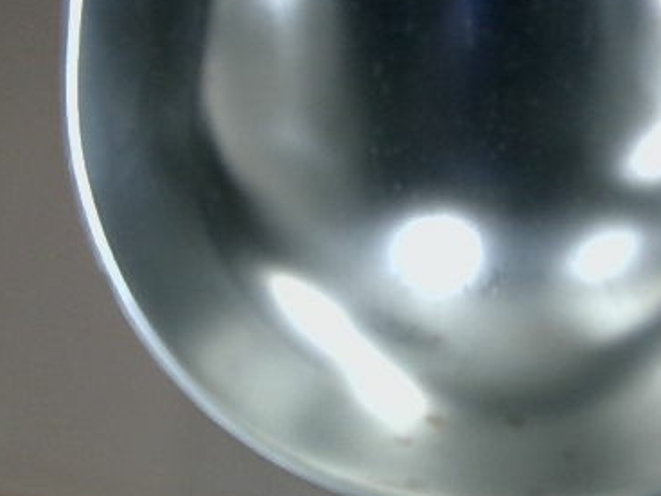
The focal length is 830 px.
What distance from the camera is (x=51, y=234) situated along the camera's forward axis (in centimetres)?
35.9

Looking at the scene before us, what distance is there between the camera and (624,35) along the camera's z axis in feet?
0.381

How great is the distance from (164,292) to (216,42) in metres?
0.035

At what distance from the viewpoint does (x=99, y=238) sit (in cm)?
9.0

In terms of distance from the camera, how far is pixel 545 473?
0.083 metres

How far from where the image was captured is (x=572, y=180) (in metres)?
0.115

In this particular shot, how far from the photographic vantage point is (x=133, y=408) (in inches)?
15.09

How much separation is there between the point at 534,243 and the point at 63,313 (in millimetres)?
296

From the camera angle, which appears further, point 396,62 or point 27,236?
point 27,236

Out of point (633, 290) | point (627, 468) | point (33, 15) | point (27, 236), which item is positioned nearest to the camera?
point (627, 468)

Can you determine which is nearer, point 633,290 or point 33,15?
point 633,290

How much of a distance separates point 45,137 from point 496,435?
0.972 feet

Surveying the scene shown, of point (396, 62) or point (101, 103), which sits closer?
point (101, 103)

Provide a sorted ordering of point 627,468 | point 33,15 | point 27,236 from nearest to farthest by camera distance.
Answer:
point 627,468 → point 33,15 → point 27,236

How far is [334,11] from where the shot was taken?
0.118 meters

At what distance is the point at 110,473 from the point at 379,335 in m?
0.326

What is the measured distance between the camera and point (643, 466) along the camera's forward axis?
84mm

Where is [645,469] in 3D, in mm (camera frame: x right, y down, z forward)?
(32, 23, 84)

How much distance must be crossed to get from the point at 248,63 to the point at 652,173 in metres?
0.057

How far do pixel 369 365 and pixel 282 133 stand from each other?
0.112 feet

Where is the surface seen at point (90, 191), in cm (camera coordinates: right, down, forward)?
(-2.6, -0.6, 9.1)

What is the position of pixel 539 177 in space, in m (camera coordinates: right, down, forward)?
(0.030, -0.010, 0.116)

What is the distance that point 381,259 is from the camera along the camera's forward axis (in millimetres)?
110
